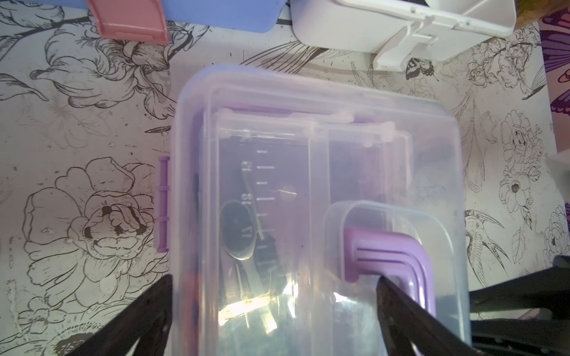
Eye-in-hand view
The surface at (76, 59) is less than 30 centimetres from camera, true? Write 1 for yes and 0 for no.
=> 1
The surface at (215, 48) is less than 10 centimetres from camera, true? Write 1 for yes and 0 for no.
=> 0
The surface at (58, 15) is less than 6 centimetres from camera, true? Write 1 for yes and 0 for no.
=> 0
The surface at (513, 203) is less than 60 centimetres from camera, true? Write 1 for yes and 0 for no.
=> 1
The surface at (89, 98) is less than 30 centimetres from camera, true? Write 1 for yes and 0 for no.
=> 1
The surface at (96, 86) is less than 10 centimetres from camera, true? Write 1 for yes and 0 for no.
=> 0
